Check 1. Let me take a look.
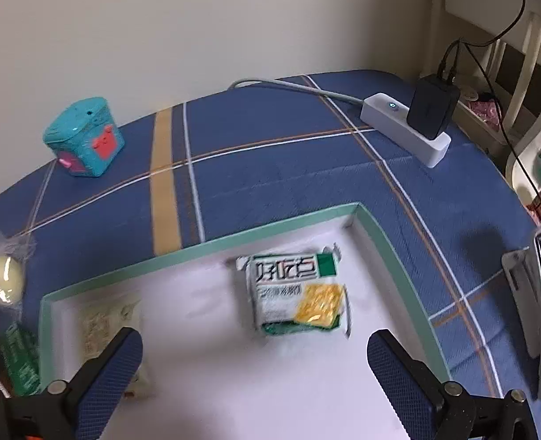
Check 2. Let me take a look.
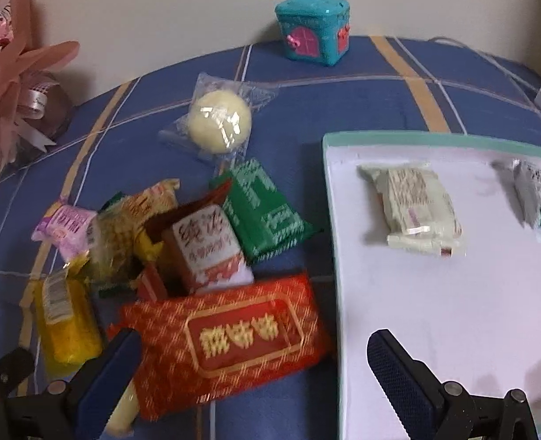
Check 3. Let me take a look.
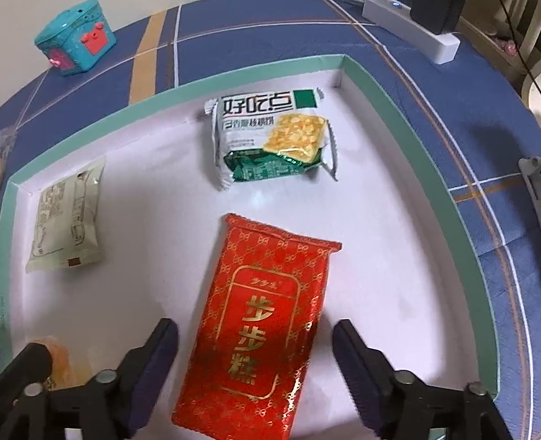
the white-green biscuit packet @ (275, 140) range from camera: 13.6 cm
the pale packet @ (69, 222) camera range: 13.6 cm
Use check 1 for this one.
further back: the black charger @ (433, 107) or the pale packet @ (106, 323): the black charger
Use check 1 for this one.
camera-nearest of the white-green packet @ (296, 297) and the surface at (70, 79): the white-green packet @ (296, 297)
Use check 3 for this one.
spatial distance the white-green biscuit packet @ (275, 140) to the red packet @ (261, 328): 9.2 cm
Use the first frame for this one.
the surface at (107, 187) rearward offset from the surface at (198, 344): 10.3 cm
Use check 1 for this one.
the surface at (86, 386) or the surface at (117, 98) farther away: the surface at (117, 98)
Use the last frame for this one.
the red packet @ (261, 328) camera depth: 11.6 cm
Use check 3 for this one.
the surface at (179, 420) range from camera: 10.2 cm
